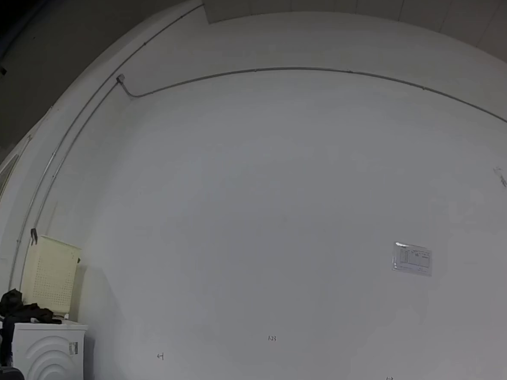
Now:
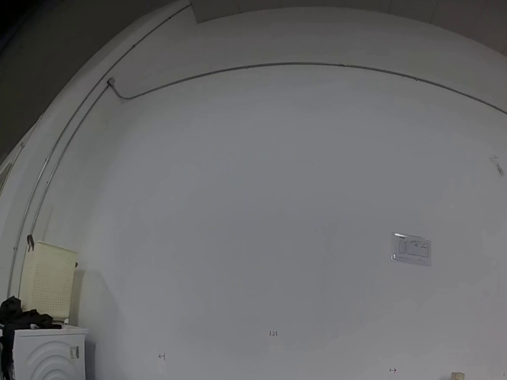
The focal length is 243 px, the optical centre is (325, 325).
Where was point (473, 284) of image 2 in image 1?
[472, 295]
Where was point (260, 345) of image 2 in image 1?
[258, 349]
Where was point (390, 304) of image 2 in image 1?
[389, 313]
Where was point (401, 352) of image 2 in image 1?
[398, 361]
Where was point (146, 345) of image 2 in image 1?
[145, 344]
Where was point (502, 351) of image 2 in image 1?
[499, 363]
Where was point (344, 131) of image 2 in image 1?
[350, 139]
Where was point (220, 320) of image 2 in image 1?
[219, 323]
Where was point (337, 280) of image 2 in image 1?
[337, 287]
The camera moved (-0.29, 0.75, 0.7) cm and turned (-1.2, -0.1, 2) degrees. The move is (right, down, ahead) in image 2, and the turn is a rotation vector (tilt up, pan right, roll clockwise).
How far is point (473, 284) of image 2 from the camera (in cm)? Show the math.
Same point in image 1: (472, 295)
Lens distortion: too large to triangulate
Estimated depth ≈ 120.8 cm
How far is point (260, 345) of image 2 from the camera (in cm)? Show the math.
Same point in image 1: (258, 349)
Lens distortion: small
Without the rotation = (258, 349) rotated by (1.2, 0.1, -2) degrees = (259, 346)
Shift in x = 259 - 260 = -1 px, too small to triangulate
Estimated depth ≈ 117.7 cm
